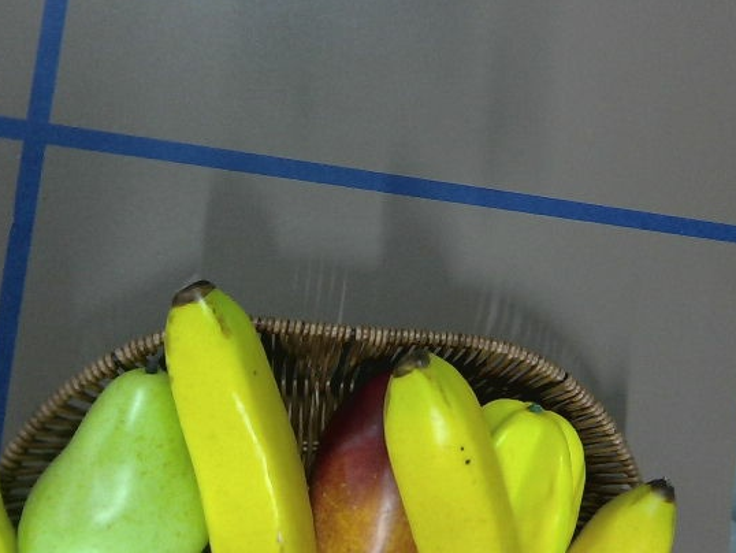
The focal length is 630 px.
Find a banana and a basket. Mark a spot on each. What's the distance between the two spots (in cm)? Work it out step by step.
Banana: pixel (241, 442), depth ≈ 24.6 cm
Basket: pixel (319, 360), depth ≈ 30.4 cm
Gap across the image ≈ 3.1 cm
Depth gap = 30.4 - 24.6 = 5.8 cm
Total distance = sqrt(gap across the image^2 + depth gap^2) = sqrt(3.1^2 + 5.8^2) = 6.6 cm
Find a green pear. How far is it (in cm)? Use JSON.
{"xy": [119, 492], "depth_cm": 24.3}
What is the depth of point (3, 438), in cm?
30.1
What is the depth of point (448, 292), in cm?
34.0
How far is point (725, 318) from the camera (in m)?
0.372
